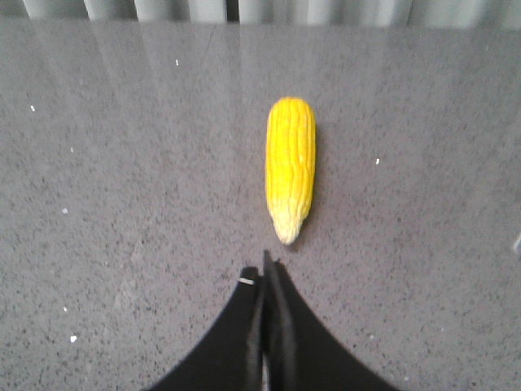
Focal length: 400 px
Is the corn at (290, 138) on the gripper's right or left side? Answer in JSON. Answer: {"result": "right"}
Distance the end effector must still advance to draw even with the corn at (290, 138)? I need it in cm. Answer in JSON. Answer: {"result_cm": 28.3}
